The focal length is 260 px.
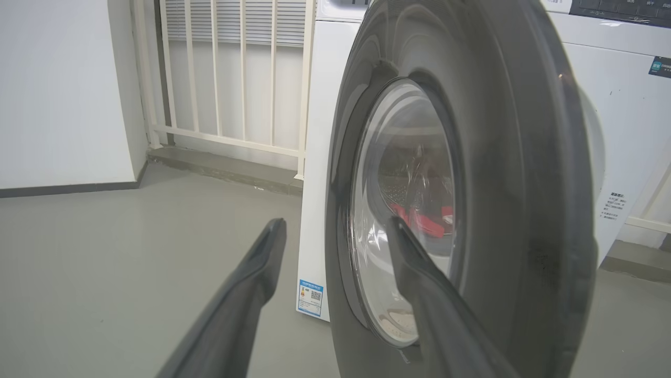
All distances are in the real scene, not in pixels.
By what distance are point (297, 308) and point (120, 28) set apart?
1646 mm

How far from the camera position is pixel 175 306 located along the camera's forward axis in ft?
2.409

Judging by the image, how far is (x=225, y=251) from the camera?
1.005 m

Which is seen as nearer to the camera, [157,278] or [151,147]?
[157,278]

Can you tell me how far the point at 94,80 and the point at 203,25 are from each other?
61.7 centimetres

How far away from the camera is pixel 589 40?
0.353m

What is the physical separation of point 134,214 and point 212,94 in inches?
29.65

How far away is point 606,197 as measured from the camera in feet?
1.353

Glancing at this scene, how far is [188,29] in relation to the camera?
4.262 feet

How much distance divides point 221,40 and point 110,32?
1.705 ft

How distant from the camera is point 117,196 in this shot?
53.57 inches

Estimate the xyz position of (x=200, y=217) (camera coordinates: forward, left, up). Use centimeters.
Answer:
(124.2, 66.6, -6.9)

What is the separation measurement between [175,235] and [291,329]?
0.700m

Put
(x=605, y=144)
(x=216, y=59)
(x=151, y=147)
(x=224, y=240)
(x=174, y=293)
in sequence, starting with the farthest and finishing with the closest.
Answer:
1. (x=151, y=147)
2. (x=216, y=59)
3. (x=224, y=240)
4. (x=174, y=293)
5. (x=605, y=144)

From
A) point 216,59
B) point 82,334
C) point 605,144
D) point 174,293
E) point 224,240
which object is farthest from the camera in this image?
point 216,59

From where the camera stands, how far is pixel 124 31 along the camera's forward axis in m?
1.263

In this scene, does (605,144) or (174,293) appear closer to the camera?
(605,144)

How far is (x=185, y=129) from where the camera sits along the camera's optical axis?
4.911 ft

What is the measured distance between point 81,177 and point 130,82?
59.2 cm

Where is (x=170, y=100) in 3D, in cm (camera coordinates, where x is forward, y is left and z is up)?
(147.1, 98.0, 61.2)

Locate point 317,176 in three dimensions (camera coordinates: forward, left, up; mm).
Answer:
(559, 40, 58)

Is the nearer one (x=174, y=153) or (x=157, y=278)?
(x=157, y=278)

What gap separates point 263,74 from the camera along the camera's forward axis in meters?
1.312
